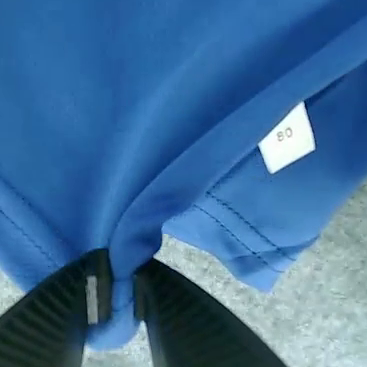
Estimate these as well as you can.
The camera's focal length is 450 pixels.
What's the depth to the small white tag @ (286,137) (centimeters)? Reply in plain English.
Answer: The range from the camera to the small white tag @ (286,137) is 14.9 cm.
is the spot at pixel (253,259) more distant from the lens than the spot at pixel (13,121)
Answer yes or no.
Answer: yes
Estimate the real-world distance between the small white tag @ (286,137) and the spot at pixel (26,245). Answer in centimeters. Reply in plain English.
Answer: A straight line from the small white tag @ (286,137) to the spot at pixel (26,245) would be 9.2 cm long.
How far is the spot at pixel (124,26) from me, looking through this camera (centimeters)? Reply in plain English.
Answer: From where the picture was taken, the spot at pixel (124,26) is about 12.9 cm away.
